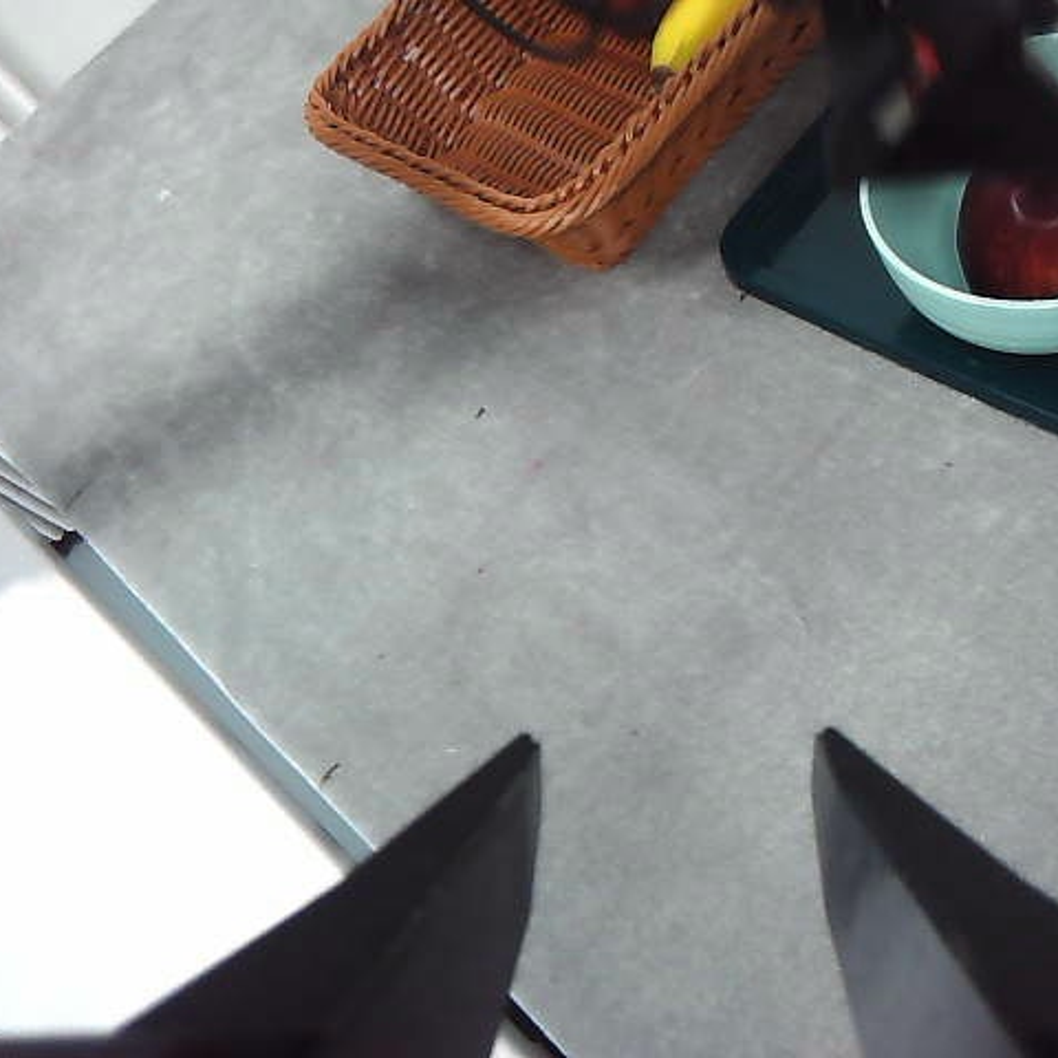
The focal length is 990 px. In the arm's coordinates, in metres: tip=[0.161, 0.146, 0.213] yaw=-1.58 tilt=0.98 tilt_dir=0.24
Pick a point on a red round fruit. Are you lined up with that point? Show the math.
Red round fruit: pixel (1050, 221)
Spot straight below the gripper: (903, 985)
Offset right in the picture ~ 0.079 m
Offset up in the picture ~ 0.209 m
Picture right, in the arm's axes = (cos(yaw), sin(yaw)) = (cos(-1.58), sin(-1.58)) = (-0.009, -1.000)
Picture up, in the arm's axes = (-sin(yaw), cos(yaw)) = (1.000, -0.009)
Move = offset right * picture right + offset up * picture up = 0.079 * (-0.009, -1.000) + 0.209 * (1.000, -0.009) = (0.208, -0.081) m
New position = tip + move = (0.161, 0.146) + (0.208, -0.081) = (0.369, 0.065) m
Length of the move = sqrt(0.208**2 + (-0.081)**2) = 0.223 m
Lined up (within 0.02 m)? 0.223 >= 0.02, so no
